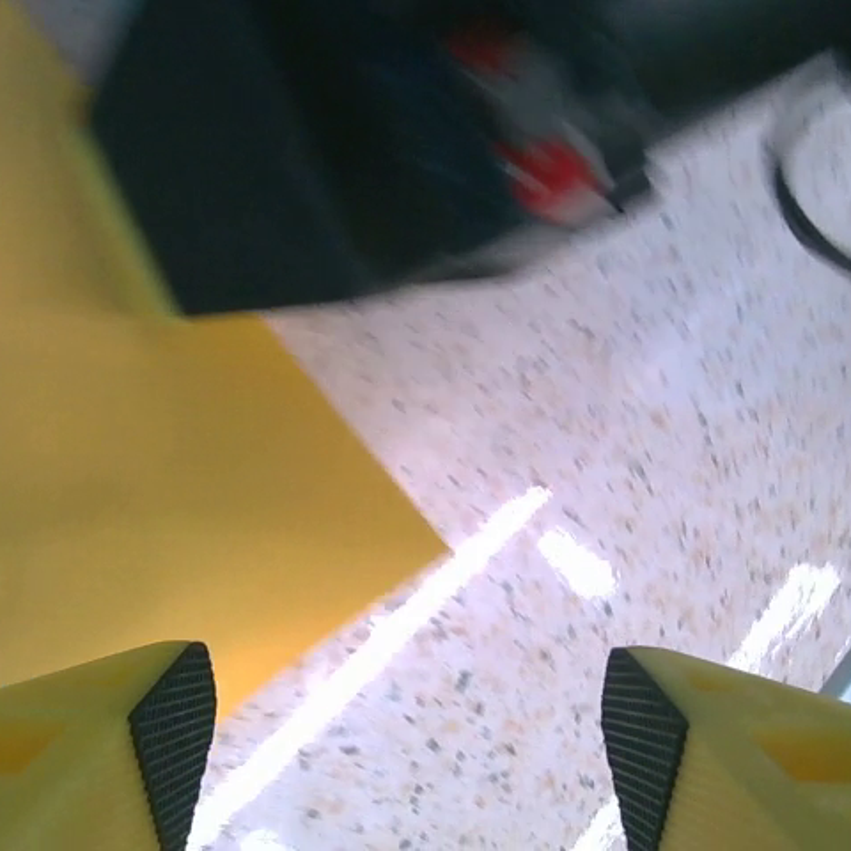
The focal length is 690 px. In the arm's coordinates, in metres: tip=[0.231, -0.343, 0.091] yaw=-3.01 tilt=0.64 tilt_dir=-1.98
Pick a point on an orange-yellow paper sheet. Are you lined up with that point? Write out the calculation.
Orange-yellow paper sheet: pixel (77, 477)
Going straight down, the gripper lands at: (291, 584)
Error right in the picture ≈ -0.049 m
Error up in the picture ≈ 0.026 m
Picture right, in the arm's axes = (cos(yaw), sin(yaw)) = (cos(-3.01), sin(-3.01)) = (-0.991, -0.131)
Picture up, in the arm's axes = (-sin(yaw), cos(yaw)) = (0.131, -0.991)
Move = error right × picture right + error up × picture up = -0.049 × (-0.991, -0.131) + 0.026 × (0.131, -0.991) = (0.052, -0.019) m
Goal = tip + move = (0.231, -0.343) + (0.052, -0.019) = (0.283, -0.362) m
Distance to move = √(0.052² + (-0.019)²) = 0.055 m
Lined up (within 0.02 m)? 0.055 ≥ 0.02, so no
